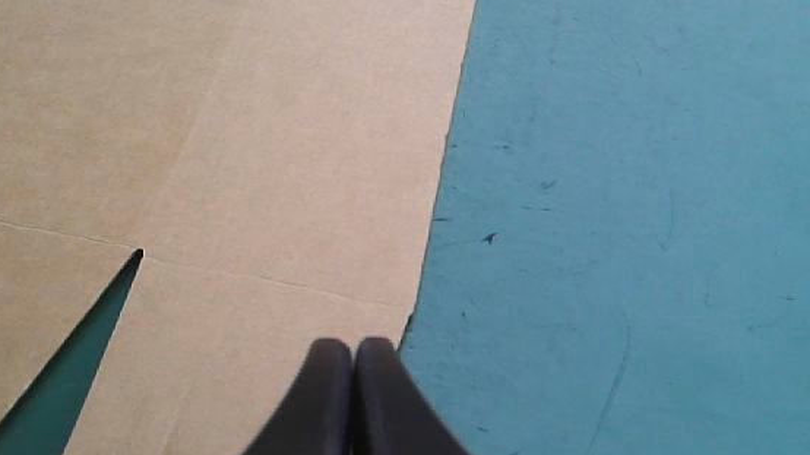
### Camera-to-notch at pixel [135, 262] range? (in cm) Tell me briefly.
26.3 cm, roughly.

### so is the notch at pixel [135, 262] left of the tool tip or what
(Y/N)
Y.

